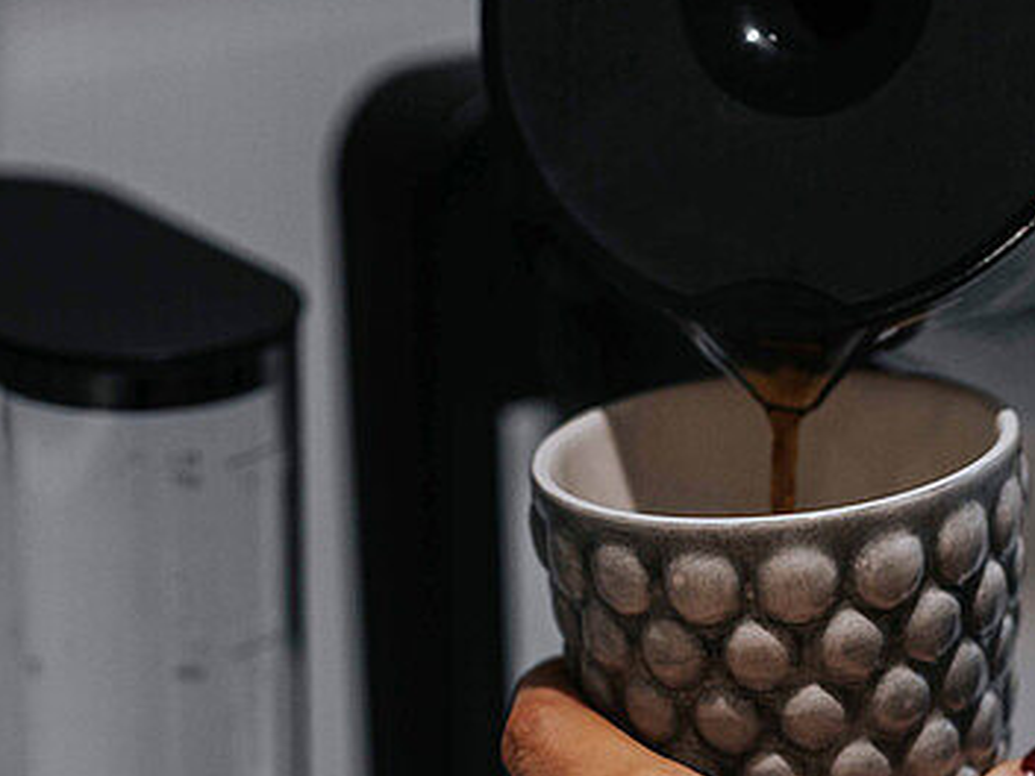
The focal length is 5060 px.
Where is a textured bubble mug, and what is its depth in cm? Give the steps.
Location: (798, 598)
Edges: (551, 436), (1004, 733)
Size in pixels = sqrt((1004 - 551)^2 + (733 - 436)^2) = 542 px
True size: about 9.2 cm
Distance = focal length * true size / size in pixels = 5060 * 9.2 / 542 = 85.9 cm
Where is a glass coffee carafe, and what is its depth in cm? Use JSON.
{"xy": [892, 30], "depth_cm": 87.1}
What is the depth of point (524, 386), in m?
1.024
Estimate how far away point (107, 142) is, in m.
1.393
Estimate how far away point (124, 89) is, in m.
1.392
